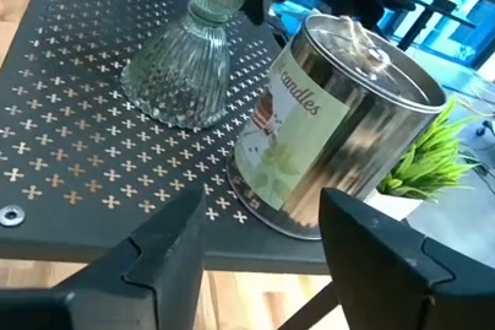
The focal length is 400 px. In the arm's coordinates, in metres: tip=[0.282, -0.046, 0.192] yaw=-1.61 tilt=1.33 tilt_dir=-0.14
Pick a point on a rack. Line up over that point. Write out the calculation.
Rack: pixel (65, 158)
Going straight down, the gripper lands at: (188, 327)
Offset right in the picture ~ -0.067 m
Offset up in the picture ~ 0.064 m
Picture right, in the arm's axes = (cos(yaw), sin(yaw)) = (cos(-1.61), sin(-1.61)) = (-0.039, -0.999)
Picture up, in the arm's axes = (-sin(yaw), cos(yaw)) = (0.999, -0.039)
Move = offset right * picture right + offset up * picture up = -0.067 * (-0.039, -0.999) + 0.064 * (0.999, -0.039) = (0.067, 0.064) m
New position = tip + move = (0.282, -0.046) + (0.067, 0.064) = (0.349, 0.018) m
Distance to move = sqrt(0.067**2 + 0.064**2) = 0.093 m
Lined up before moving (within 0.02 m)? 0.093 >= 0.02, so no
